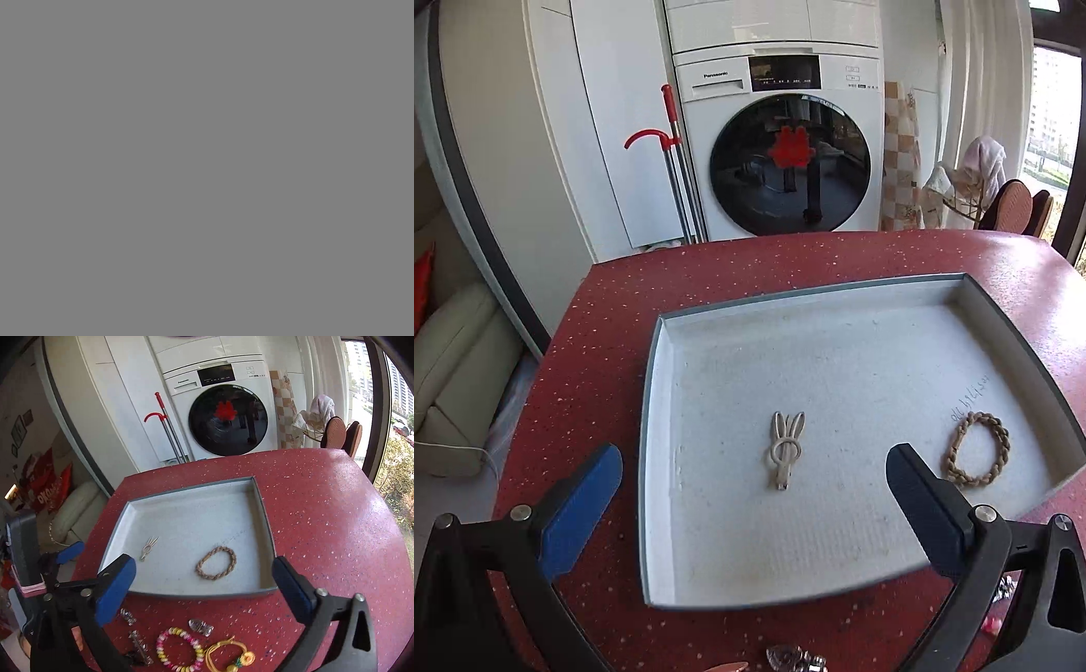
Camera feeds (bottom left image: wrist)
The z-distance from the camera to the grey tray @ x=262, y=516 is 9.6 inches.
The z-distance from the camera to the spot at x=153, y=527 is 12.4 inches.
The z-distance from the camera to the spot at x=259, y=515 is 10.4 inches.
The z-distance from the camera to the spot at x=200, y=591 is 8.0 inches.
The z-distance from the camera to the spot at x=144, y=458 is 38.0 inches.
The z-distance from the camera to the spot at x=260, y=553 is 8.7 inches.
